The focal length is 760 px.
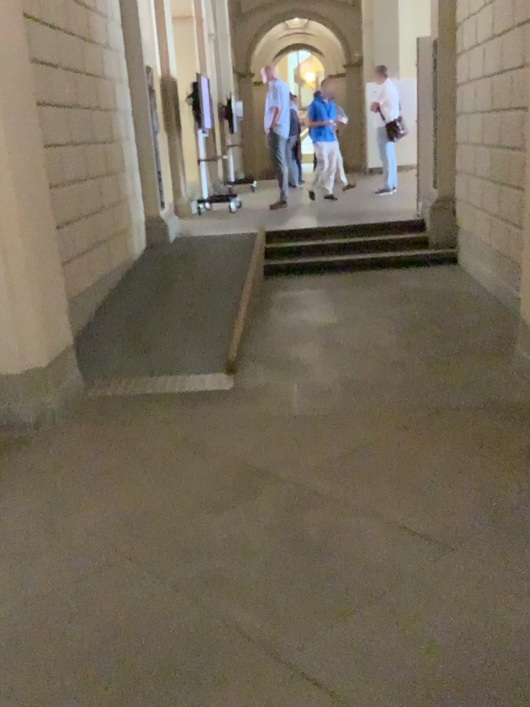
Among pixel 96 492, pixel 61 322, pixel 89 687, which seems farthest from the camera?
pixel 61 322

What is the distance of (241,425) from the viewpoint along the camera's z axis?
3994mm

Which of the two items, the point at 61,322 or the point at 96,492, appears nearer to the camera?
the point at 96,492

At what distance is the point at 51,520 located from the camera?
10.1 ft

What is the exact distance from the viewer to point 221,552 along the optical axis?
2774mm

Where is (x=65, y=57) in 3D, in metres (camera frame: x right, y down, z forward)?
(-1.28, -1.90, 4.90)

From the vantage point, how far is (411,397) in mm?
4203

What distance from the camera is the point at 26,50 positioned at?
409 cm

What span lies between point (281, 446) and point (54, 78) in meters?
2.73

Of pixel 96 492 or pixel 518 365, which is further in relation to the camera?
pixel 518 365

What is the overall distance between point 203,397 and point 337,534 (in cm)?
178

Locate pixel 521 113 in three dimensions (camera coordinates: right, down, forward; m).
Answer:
(1.50, -1.40, 4.52)

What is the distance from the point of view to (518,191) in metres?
4.73

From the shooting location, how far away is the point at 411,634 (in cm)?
225

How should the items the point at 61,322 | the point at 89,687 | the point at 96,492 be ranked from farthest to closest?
1. the point at 61,322
2. the point at 96,492
3. the point at 89,687

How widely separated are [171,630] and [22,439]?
76.3 inches

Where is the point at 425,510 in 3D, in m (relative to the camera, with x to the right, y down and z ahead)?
(0.63, 0.62, 2.99)

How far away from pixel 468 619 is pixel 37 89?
3567mm

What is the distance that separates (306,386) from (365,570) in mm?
1976

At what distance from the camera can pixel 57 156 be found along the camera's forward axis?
486 cm

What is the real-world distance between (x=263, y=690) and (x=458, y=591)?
0.76m

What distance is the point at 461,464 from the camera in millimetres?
3373
